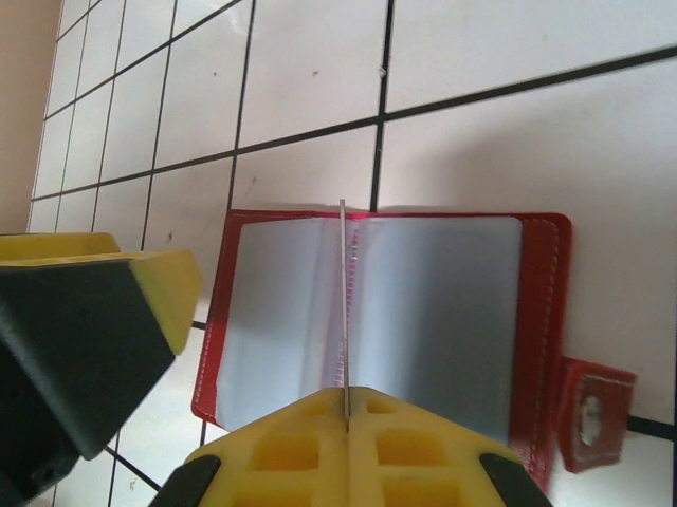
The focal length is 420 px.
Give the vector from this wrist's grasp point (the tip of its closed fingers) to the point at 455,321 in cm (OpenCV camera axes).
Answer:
(3.5, -1.4, 4.0)

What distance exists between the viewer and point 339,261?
170 mm

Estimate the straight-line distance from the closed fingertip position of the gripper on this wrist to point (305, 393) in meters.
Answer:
0.079

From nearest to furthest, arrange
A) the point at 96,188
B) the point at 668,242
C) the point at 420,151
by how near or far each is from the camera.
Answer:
the point at 668,242, the point at 420,151, the point at 96,188

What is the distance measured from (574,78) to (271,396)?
0.527ft

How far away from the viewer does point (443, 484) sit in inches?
2.25

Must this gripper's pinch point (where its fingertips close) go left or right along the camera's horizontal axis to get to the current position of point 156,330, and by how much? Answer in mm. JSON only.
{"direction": "left", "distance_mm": 58}

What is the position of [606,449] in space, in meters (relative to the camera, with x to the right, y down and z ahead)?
(0.068, 0.049, 0.105)

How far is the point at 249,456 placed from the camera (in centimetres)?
6.5

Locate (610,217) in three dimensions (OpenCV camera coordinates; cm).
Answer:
(7.7, -1.2, 11.7)

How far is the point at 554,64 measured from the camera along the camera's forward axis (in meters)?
0.131

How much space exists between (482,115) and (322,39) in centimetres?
10.0

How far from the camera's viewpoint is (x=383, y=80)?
0.175m

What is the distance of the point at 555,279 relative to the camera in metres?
0.121

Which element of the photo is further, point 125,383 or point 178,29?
point 178,29

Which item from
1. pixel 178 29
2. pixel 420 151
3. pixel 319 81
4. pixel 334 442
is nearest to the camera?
pixel 334 442

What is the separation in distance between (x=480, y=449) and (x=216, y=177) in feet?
0.721

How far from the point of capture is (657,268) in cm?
10.8

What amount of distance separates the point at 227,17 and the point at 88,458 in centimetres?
25.4

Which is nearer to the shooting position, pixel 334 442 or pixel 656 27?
pixel 334 442

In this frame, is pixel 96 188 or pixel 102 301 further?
pixel 96 188

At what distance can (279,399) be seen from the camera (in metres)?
0.174

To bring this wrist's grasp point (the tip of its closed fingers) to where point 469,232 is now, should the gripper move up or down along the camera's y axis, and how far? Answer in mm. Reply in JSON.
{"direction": "up", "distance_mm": 43}

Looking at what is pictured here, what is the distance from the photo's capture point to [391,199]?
0.542ft

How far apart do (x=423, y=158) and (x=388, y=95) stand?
1.38 inches

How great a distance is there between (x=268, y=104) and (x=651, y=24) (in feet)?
0.545

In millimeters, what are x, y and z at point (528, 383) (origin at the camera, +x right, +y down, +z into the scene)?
(55, 36, 119)
